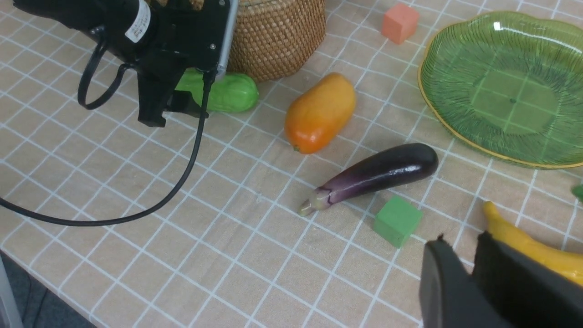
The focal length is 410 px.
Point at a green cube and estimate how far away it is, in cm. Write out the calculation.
Location: (399, 215)
Edge pixels: (384, 238), (410, 203)
Size in the image = √((410 − 384)² + (238 − 203)²) = 44 px
Real size ≈ 4.6 cm
Depth = focal length × real size ÷ size in the image = 410 × 4.6 ÷ 44 = 42.9 cm
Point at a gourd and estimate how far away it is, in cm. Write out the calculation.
Location: (320, 110)
Edge pixels: (290, 143), (351, 82)
Size in the image = √((351 − 290)² + (143 − 82)²) = 86 px
Real size ≈ 11.0 cm
Depth = focal length × real size ÷ size in the image = 410 × 11.0 ÷ 86 = 52.4 cm
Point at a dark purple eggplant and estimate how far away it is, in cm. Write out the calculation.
Location: (403, 164)
Edge pixels: (311, 193), (437, 154)
Size in the image = √((437 − 311)² + (193 − 154)²) = 132 px
Real size ≈ 14.6 cm
Depth = focal length × real size ÷ size in the image = 410 × 14.6 ÷ 132 = 45.3 cm
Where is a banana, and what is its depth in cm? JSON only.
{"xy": [563, 262], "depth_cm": 38.6}
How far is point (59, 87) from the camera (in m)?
0.60
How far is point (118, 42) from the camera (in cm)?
35.9
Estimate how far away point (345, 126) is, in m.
0.53
